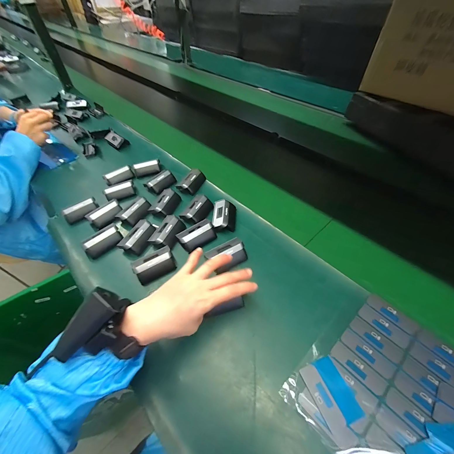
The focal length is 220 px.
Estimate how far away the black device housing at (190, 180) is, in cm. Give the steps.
Edges: (202, 172), (182, 192)
Real size ≈ 7.1 cm
Size in pixels = √((202 - 182)² + (192 - 172)²) = 28 px
Depth = focal length · real size / size in pixels = 220 · 7.1 / 28 = 55.8 cm
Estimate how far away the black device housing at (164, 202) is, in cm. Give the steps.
Edges: (172, 190), (153, 214)
Real size ≈ 7.3 cm
Size in pixels = √((172 - 153)² + (214 - 190)²) = 31 px
Depth = focal length · real size / size in pixels = 220 · 7.3 / 31 = 51.8 cm
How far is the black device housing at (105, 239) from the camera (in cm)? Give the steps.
Edges: (85, 253), (119, 230)
Real size ≈ 8.3 cm
Size in pixels = √((119 - 85)² + (253 - 230)²) = 41 px
Depth = focal length · real size / size in pixels = 220 · 8.3 / 41 = 44.5 cm
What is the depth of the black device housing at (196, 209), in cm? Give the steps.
Edges: (207, 197), (187, 222)
Real size ≈ 6.9 cm
Size in pixels = √((207 - 187)² + (222 - 197)²) = 32 px
Depth = focal length · real size / size in pixels = 220 · 6.9 / 32 = 47.4 cm
